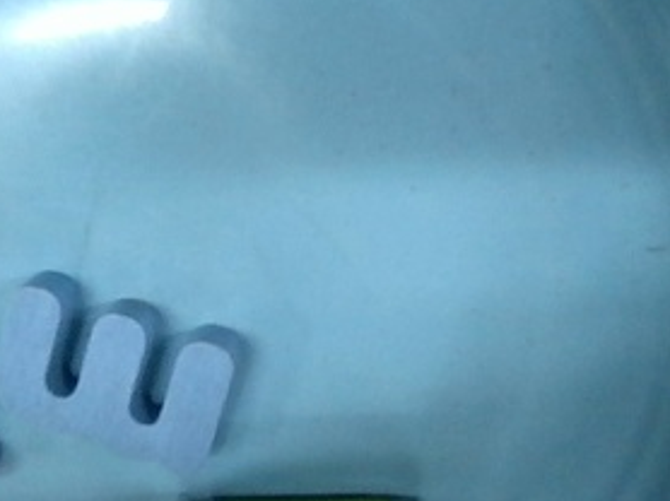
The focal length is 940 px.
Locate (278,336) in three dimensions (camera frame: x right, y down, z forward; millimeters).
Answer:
(-9, 14, 154)

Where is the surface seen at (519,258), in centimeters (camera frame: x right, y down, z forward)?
(2.9, 0.1, 14.7)

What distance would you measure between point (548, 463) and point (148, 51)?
0.093 metres

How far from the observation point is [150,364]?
0.155 m

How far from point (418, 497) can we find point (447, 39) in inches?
3.02

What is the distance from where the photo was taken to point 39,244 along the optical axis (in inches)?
5.98

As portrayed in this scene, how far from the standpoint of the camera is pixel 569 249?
0.478 feet

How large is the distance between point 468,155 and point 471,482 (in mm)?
56

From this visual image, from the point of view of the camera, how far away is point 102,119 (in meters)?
0.146

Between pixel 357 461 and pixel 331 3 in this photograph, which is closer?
pixel 331 3

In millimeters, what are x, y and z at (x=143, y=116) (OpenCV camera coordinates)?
(-30, -21, 145)

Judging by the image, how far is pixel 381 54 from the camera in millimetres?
140

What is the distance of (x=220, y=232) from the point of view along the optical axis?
0.149 meters

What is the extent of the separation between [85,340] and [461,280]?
62 millimetres

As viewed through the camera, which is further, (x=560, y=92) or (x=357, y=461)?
(x=357, y=461)

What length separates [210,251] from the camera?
150 mm

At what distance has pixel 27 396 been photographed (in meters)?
0.151

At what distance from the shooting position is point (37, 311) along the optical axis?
0.486ft

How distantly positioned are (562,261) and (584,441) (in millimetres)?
31
